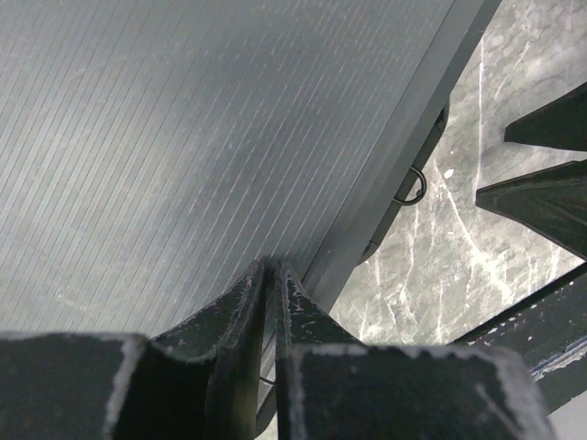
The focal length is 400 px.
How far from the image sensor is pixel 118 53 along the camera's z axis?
134 mm

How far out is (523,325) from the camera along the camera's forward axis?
0.343 m

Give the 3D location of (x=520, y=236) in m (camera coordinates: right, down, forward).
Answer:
(0.185, 0.014, 0.324)

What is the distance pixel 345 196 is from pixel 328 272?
31 mm

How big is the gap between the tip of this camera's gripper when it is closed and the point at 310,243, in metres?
0.019

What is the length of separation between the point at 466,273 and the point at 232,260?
0.236 meters

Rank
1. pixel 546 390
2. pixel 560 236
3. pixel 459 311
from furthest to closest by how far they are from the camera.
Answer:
pixel 546 390, pixel 459 311, pixel 560 236

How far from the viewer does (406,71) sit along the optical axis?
0.162 metres

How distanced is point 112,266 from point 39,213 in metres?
0.030

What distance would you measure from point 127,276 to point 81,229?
0.022m

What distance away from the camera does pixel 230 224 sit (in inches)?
5.84

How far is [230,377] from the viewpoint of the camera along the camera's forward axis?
2.55 inches

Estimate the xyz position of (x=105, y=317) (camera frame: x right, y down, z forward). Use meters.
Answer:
(-0.067, 0.035, 0.138)

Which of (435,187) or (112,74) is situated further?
(435,187)

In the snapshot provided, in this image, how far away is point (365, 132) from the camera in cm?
16.1

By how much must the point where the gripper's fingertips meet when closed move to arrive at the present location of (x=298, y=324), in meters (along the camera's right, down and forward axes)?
(0.010, 0.004, -0.064)

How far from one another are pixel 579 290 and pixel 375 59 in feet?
1.039

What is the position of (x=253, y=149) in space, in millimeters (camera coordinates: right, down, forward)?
(-15, -26, 149)

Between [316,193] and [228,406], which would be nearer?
[228,406]

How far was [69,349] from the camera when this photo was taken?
1.28 inches

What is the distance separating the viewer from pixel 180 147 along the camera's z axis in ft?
0.465

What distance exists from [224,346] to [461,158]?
27.3 centimetres

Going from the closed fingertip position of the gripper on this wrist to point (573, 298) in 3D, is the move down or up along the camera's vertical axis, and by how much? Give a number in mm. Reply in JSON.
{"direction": "down", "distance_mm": 51}

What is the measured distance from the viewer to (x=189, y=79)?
0.462 ft

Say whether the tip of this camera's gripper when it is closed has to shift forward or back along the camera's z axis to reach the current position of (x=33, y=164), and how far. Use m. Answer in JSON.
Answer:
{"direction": "back", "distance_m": 0.018}

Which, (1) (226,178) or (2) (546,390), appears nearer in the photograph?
(1) (226,178)

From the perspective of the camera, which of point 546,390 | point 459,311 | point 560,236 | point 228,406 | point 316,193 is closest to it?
point 228,406
